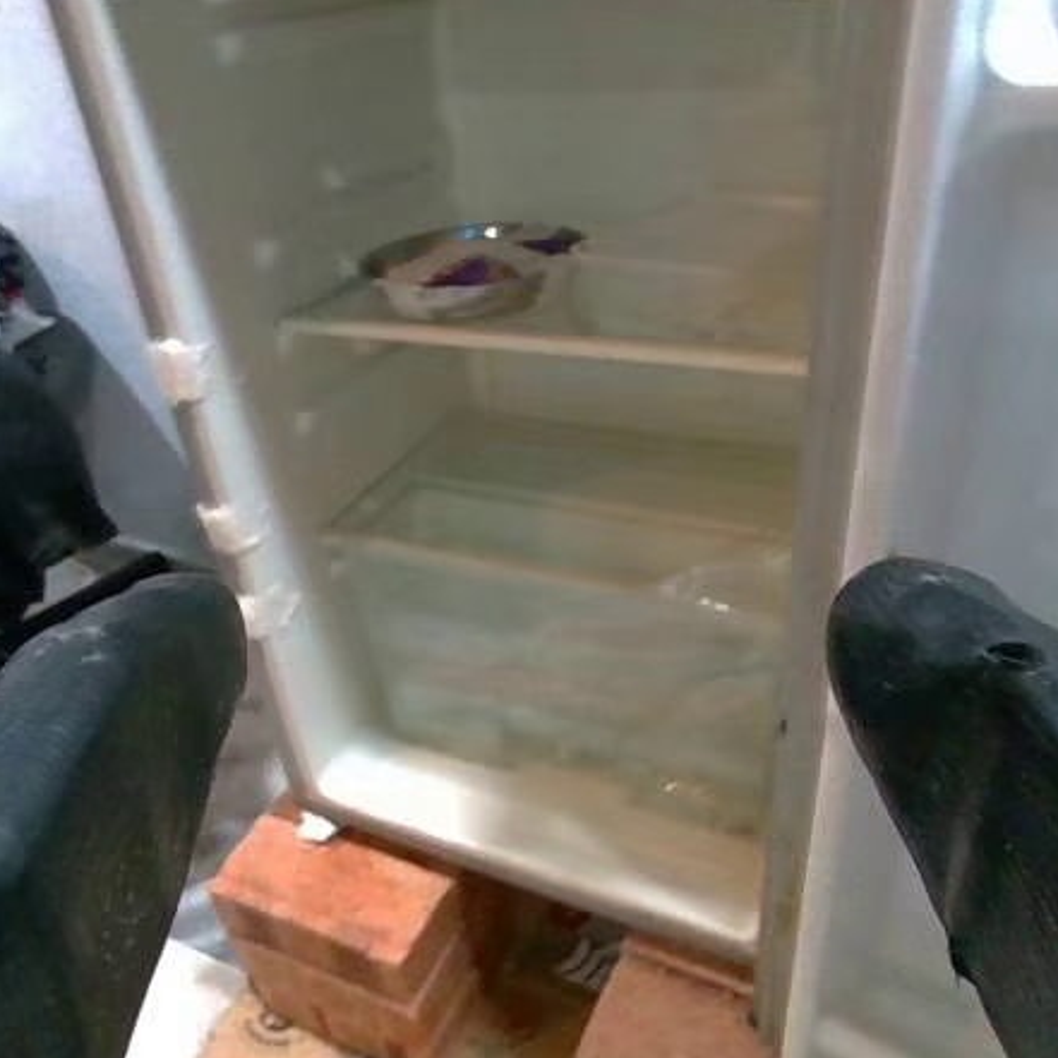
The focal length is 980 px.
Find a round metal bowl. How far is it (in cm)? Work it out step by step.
Position in the image: (529, 248)
Edges: (371, 278), (553, 264)
Apparent size = sqrt((553 - 371)^2 + (278 - 264)^2) = 183 px
Physical size ≈ 12.6 cm
Distance from the camera = focal length * physical size / apparent size = 980 * 12.6 / 183 = 67.5 cm
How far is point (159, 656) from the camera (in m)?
0.079
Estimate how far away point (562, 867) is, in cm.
76.6
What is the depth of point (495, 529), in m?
0.832
